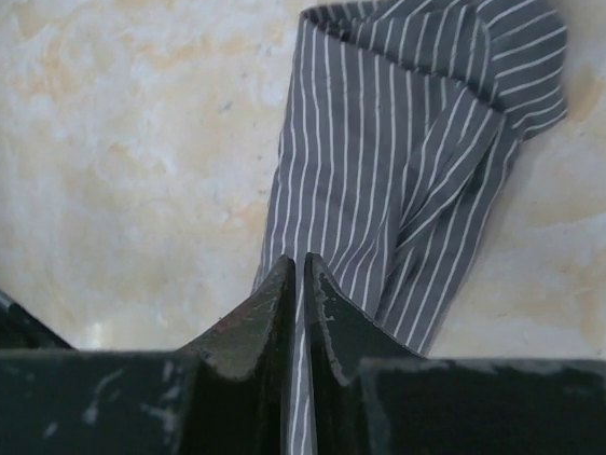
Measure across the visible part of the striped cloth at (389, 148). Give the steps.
Real size: about 9.9 cm
Opposite edges: (282, 130), (511, 169)
Apparent size = sqrt((511 - 282)^2 + (169 - 130)^2) = 232 px
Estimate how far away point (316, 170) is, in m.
0.212
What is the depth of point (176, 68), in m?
0.265
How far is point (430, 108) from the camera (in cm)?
18.1
